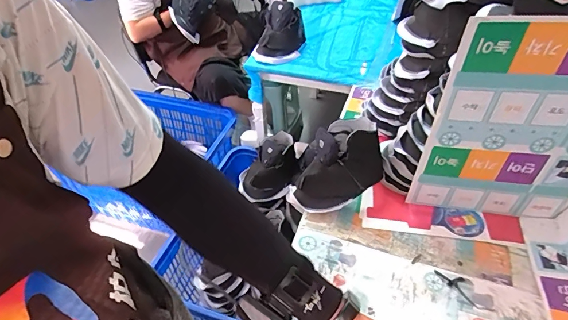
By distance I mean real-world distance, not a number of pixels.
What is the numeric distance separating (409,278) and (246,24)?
1.652m

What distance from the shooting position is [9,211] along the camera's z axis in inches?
9.78

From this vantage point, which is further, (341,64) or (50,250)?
(341,64)

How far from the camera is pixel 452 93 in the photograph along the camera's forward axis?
680 millimetres

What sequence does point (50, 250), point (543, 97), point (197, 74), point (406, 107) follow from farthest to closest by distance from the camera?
point (197, 74) → point (406, 107) → point (543, 97) → point (50, 250)

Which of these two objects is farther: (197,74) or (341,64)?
(197,74)

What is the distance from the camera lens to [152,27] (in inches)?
70.05

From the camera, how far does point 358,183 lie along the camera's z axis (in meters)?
0.894

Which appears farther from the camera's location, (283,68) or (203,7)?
(203,7)

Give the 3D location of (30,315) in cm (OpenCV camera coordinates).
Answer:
(-18.9, 11.6, 27.5)

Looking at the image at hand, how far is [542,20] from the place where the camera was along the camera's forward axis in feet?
1.873

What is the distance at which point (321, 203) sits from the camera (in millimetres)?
907

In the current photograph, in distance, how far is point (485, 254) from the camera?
2.661 ft

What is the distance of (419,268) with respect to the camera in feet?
2.562

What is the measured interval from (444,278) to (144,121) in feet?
2.171

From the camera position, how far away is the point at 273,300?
0.424m

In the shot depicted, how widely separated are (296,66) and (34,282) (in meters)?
1.227

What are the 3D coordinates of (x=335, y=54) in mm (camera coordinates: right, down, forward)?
(196, -404, 1469)

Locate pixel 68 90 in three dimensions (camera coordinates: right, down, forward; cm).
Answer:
(-17.1, -5.5, 29.6)

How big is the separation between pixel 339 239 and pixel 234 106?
46.91 inches

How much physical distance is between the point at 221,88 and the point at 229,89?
0.045 meters

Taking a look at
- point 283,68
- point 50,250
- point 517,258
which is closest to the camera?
point 50,250

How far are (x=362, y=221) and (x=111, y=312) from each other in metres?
0.649
